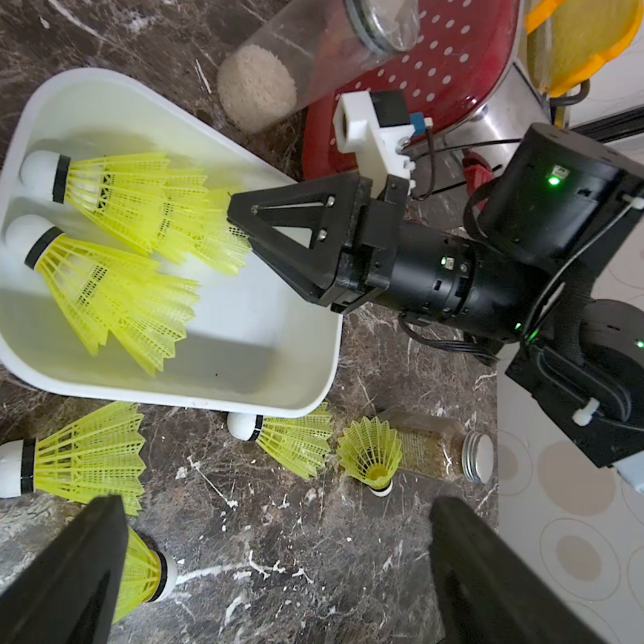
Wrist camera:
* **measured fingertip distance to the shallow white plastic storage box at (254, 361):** 257 millimetres
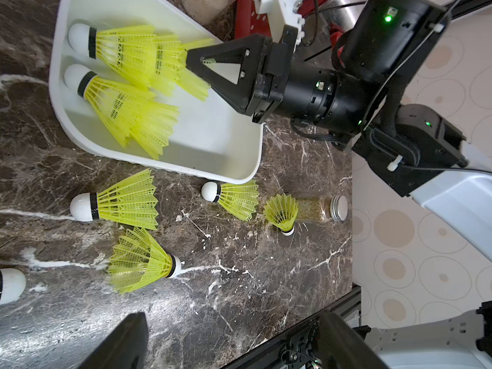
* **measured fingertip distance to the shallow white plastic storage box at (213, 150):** 287 millimetres
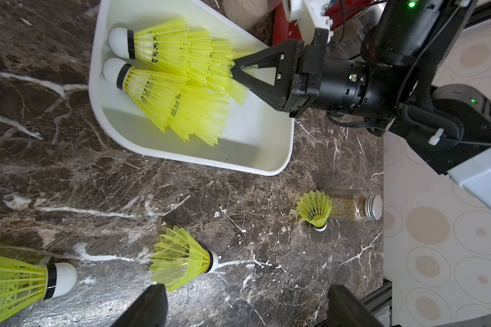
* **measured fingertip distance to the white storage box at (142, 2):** 263 millimetres
